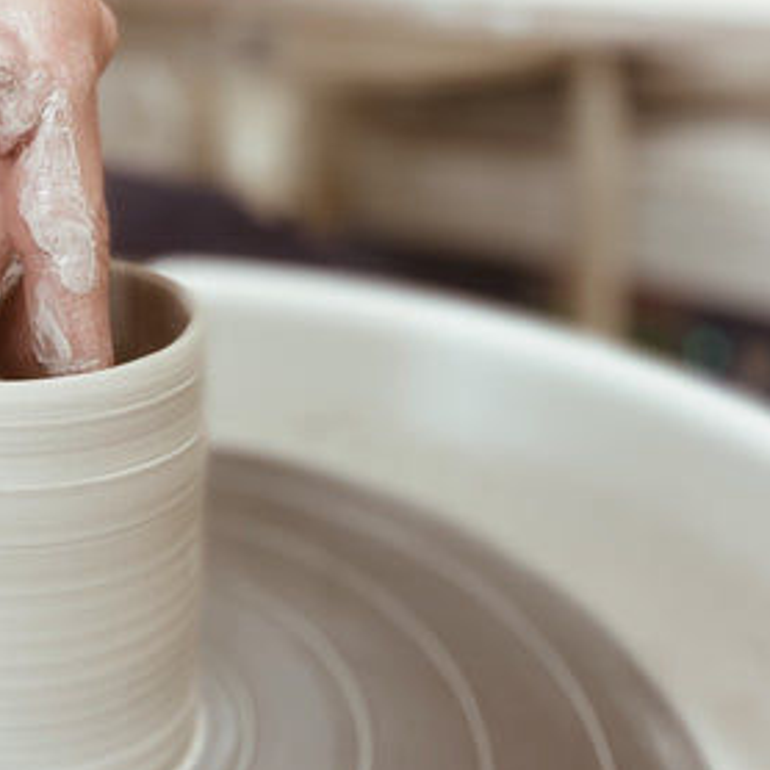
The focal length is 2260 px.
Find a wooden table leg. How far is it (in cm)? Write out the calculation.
Pixel: (599, 195)
Opposite edges: (599, 54), (599, 330)
Size in the image = 330 − 54 = 276 px
Physical size ≈ 22.0 cm
Depth = focal length × physical size ÷ size in the image = 2260 × 22.0 ÷ 276 = 180.1 cm
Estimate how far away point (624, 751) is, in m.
0.804
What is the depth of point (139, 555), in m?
0.726
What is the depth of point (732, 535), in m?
0.949
